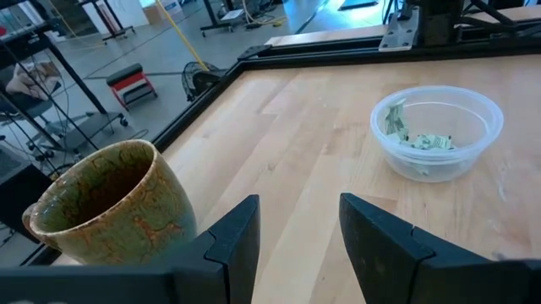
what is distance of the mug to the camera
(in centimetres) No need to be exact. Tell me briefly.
Roughly 18 centimeters.
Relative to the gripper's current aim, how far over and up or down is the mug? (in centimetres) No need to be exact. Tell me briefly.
Move 12 centimeters to the left and 4 centimeters down.
